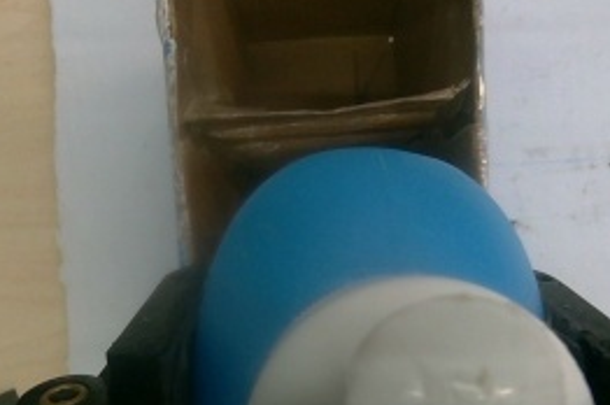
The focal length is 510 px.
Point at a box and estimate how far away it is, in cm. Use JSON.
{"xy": [313, 66], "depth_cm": 33.1}
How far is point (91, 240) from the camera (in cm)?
35.1
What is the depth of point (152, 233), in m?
0.35
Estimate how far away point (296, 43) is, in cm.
33.0
